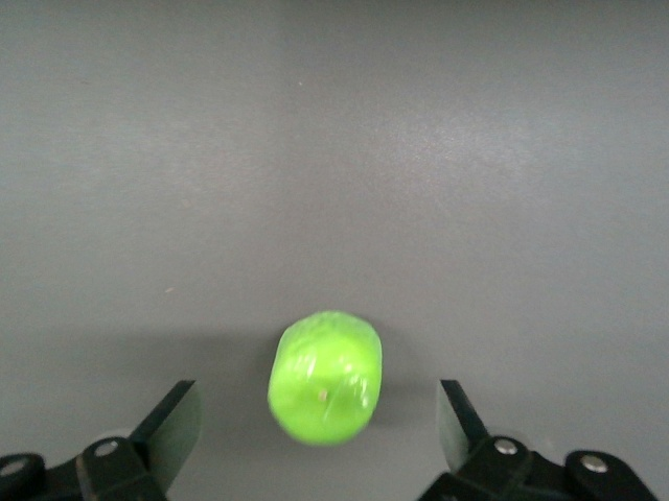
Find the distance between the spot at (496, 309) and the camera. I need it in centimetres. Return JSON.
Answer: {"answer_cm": 27.9}
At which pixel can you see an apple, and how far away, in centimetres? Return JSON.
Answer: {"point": [325, 377], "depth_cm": 20.4}
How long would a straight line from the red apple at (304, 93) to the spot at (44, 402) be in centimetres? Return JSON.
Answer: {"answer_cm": null}
